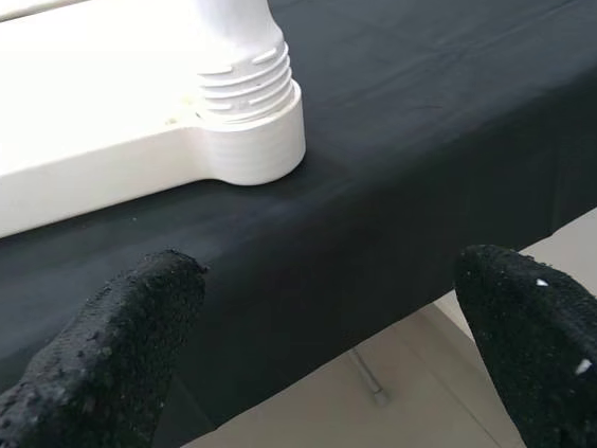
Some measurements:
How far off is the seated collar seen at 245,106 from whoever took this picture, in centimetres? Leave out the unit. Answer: 18.7
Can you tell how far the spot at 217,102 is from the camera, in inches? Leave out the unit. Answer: 7.5
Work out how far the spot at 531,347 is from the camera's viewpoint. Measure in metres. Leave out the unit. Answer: 0.072
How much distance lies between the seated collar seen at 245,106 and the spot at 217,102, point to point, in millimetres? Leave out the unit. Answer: 13
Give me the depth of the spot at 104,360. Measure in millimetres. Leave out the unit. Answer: 60
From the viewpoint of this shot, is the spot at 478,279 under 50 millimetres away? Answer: no
